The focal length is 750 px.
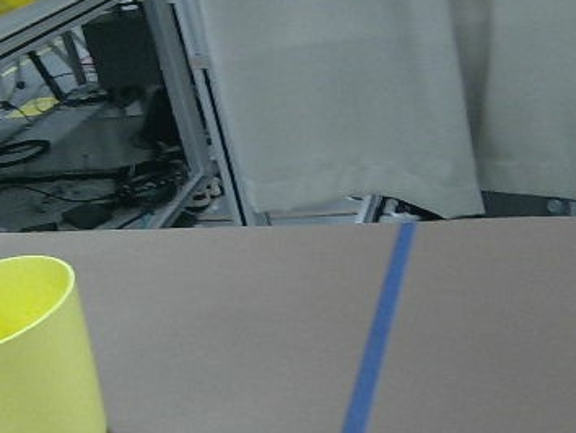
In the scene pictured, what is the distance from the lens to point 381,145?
27.46 inches

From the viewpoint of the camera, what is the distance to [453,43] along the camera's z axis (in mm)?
629

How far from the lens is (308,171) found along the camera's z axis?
0.71 meters

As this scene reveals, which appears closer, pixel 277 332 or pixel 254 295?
pixel 277 332

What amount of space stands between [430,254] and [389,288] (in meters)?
0.04

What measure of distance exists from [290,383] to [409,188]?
0.35 metres

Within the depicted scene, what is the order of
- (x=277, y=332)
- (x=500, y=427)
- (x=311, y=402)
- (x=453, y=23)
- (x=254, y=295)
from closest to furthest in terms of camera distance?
(x=500, y=427)
(x=311, y=402)
(x=277, y=332)
(x=254, y=295)
(x=453, y=23)

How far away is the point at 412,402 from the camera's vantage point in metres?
0.35

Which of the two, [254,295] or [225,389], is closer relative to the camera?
[225,389]

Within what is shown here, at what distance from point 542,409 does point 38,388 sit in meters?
0.22

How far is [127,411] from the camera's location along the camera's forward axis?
1.263ft

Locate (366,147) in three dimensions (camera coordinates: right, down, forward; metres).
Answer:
(0.073, -0.064, 0.700)

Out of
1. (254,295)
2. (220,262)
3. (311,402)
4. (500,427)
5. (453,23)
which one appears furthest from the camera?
(453,23)

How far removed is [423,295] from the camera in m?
0.43

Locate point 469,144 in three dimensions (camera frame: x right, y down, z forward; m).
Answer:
(0.158, -0.063, 0.665)

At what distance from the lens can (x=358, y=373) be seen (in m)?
0.38

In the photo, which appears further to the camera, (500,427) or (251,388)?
(251,388)

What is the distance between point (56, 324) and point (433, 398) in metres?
0.17

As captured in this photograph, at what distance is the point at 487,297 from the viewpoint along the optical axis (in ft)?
1.35

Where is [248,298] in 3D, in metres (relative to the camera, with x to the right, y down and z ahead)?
(-0.024, 0.050, 0.458)

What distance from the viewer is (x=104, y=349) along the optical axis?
0.44m

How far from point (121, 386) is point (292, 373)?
0.09 metres

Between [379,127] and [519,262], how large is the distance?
279 millimetres
